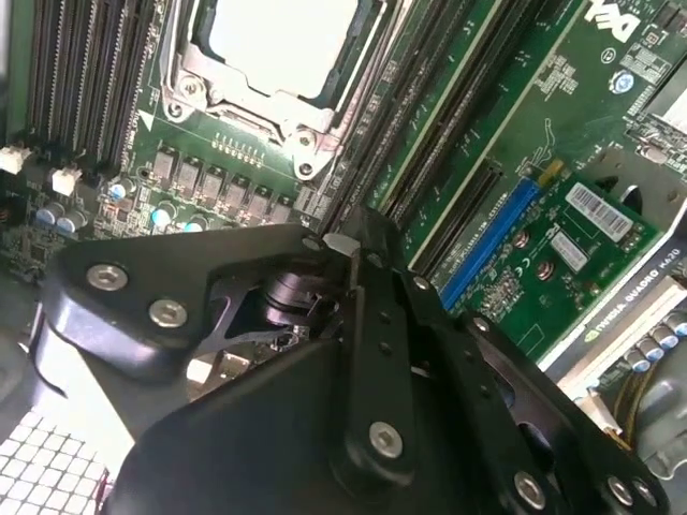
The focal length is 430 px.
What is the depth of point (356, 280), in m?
0.111
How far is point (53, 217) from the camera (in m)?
0.184
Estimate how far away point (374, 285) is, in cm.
11.2
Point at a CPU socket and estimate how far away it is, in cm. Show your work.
Location: (287, 72)
Edges: (162, 90), (369, 90)
Apparent span = 369 - 162 = 207 px
Actual span ≈ 7.9 cm
Depth = focal length · actual span / apparent span = 430 · 7.9 / 207 = 16.4 cm
